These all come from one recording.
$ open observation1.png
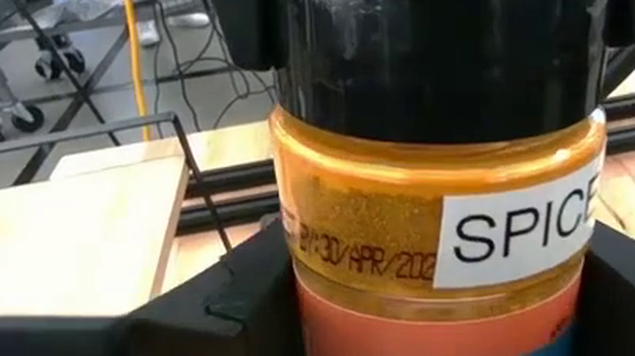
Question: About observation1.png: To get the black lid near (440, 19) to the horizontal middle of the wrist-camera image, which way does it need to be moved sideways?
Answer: Left

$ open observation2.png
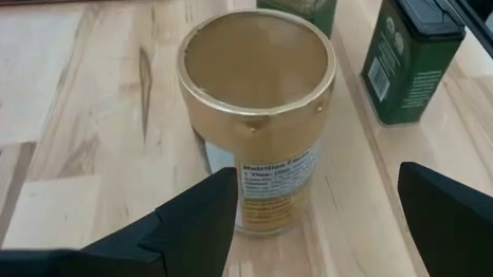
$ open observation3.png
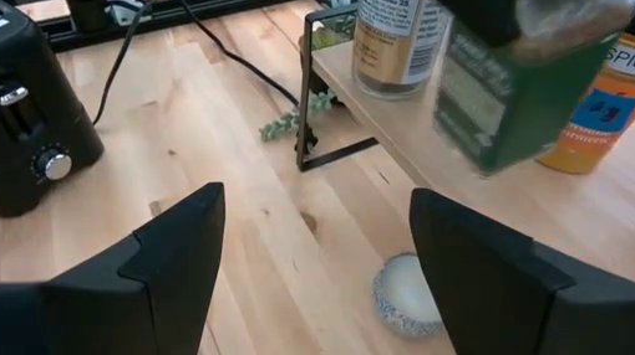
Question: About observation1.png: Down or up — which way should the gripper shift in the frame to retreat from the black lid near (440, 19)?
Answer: Down

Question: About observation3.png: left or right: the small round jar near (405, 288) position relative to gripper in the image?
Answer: Right

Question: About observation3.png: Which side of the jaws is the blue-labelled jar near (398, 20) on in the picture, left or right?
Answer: Right

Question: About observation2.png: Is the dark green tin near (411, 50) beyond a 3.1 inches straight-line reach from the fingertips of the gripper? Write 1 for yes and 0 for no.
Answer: 1

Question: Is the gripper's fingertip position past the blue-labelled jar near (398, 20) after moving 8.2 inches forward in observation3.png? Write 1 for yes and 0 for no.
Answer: 1

